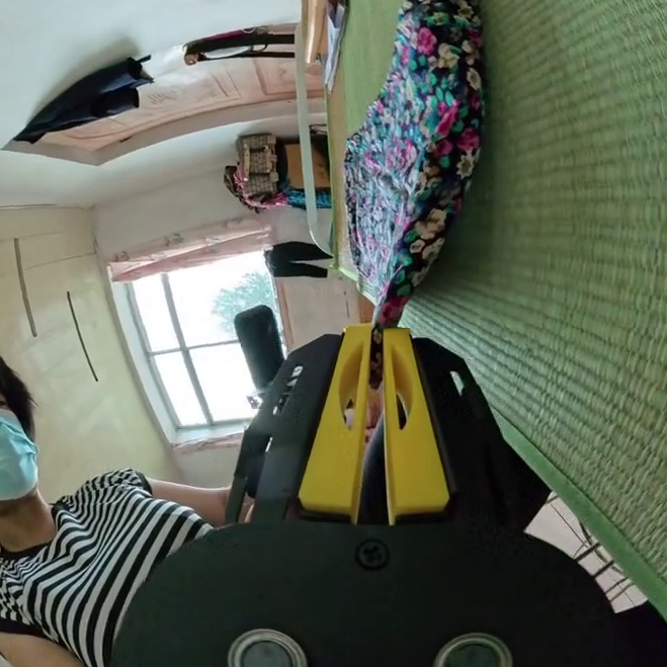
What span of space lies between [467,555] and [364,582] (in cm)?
2.0

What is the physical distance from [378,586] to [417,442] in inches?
1.52

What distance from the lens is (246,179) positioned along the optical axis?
166.4 cm

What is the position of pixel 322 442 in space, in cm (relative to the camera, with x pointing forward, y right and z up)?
(7.3, -0.3, -2.9)

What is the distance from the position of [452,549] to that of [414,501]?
1.7 centimetres

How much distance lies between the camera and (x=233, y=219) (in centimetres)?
242.6

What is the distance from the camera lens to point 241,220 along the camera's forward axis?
2.423 m

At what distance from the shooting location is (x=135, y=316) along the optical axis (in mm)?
2804

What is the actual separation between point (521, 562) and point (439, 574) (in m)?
0.017

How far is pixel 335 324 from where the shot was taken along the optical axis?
2.792 metres

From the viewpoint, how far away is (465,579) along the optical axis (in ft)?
0.120

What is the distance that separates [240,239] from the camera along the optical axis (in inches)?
98.62

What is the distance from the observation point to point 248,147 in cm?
158.7

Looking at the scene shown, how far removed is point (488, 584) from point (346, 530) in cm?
2.9

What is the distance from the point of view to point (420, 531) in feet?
0.149

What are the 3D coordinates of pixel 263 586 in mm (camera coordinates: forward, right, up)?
(40, -14, -45)

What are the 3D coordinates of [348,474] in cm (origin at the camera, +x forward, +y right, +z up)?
(6.5, 0.3, -3.4)
